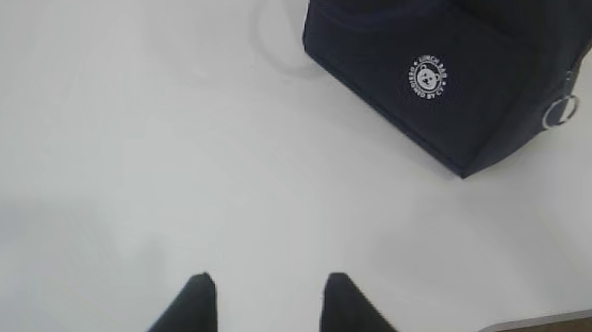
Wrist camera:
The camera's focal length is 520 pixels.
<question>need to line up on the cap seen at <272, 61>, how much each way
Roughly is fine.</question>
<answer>I can't spot any cap.</answer>
<question>Can the camera see the lunch bag right now?</question>
<answer>Yes.</answer>
